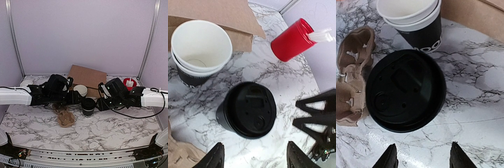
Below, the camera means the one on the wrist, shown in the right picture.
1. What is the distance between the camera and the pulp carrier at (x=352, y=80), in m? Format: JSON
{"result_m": 0.246}
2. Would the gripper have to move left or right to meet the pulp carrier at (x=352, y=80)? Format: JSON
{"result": "left"}
